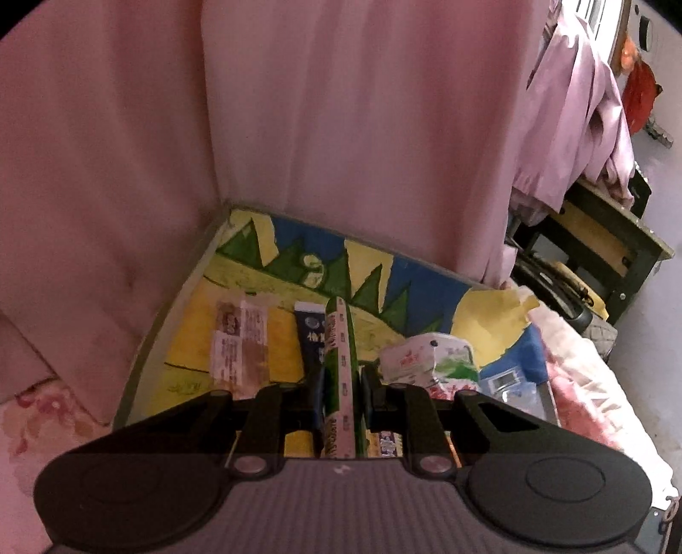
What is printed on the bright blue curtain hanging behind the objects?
The curtain behind the objects is plain pink, not bright blue.
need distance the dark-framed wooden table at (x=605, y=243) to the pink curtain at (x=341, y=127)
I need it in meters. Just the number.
0.673
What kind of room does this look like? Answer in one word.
Bedroom
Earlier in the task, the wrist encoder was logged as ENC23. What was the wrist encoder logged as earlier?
ENC23
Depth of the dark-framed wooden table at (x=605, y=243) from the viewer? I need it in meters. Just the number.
0.545
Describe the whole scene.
A black gripper holds a slim green and pale package upright between its fingers. Behind it is a board painted with green triangular trees, yellow areas and blue, with several small packets around it. Pink curtains hang behind, and a dark-framed table stands on the right.
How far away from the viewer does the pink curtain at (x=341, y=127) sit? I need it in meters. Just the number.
0.266
